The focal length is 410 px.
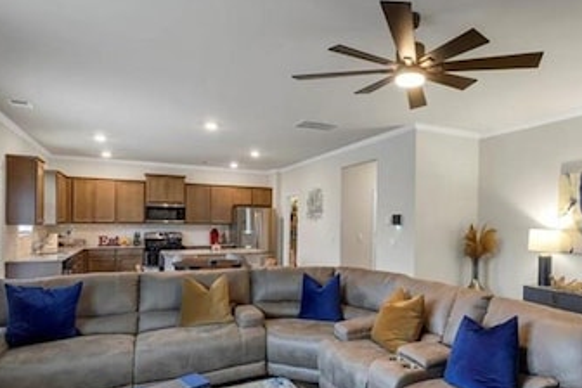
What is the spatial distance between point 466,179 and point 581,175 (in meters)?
1.59

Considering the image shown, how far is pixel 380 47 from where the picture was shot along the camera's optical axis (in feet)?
10.2

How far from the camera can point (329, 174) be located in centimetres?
756

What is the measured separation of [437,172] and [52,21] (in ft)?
13.4

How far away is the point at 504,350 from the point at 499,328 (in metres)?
0.13

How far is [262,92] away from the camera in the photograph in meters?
4.39

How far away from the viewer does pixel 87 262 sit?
8.73 meters

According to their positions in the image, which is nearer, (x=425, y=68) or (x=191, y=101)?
(x=425, y=68)

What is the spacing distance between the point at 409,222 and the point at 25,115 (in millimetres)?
4869

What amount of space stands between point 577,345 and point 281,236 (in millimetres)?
8166

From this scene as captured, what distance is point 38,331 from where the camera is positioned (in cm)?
352

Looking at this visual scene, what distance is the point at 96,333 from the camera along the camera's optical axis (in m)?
3.73

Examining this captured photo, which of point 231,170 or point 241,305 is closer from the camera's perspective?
point 241,305

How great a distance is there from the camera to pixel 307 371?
11.3ft

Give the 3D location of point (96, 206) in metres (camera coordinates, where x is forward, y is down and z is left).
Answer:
(8.93, 0.35, 3.53)

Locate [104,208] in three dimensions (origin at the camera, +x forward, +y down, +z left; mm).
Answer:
(8982, 389, 3406)

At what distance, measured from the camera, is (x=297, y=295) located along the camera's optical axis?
4.39m

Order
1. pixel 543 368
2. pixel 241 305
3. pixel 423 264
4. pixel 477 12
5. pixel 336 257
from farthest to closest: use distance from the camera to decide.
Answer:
1. pixel 336 257
2. pixel 423 264
3. pixel 241 305
4. pixel 477 12
5. pixel 543 368

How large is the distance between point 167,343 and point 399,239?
10.5 feet

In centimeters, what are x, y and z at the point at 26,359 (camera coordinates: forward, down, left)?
(318, 118, 174)

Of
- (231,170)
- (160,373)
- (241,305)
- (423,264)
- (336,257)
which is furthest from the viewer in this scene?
(231,170)

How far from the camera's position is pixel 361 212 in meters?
6.76
